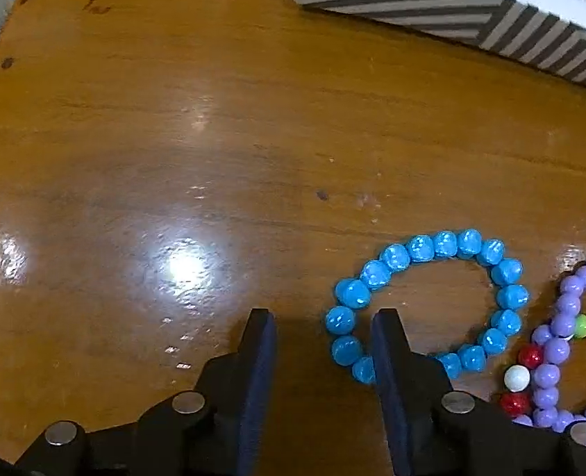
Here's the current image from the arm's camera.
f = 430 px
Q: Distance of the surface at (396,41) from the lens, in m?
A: 0.161 m
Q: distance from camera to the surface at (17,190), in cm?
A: 14.0 cm
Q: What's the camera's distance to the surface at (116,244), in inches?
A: 5.4 in
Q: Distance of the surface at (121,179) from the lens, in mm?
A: 143 mm
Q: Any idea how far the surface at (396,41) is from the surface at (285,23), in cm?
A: 4.7 cm
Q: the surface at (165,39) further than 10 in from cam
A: no
